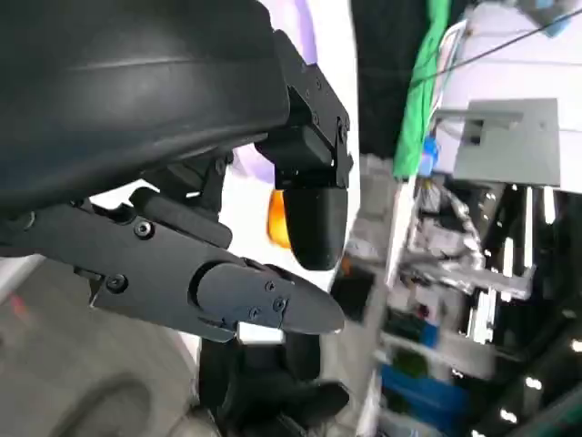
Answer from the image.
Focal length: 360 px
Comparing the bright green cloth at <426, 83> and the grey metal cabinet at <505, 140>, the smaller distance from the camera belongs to the bright green cloth.
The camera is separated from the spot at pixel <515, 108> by 42.5 in.
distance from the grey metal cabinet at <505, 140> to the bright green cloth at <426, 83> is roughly 16.8 in
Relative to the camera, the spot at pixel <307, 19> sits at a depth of 15.4 in.
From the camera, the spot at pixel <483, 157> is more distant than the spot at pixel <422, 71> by 11.7 in.
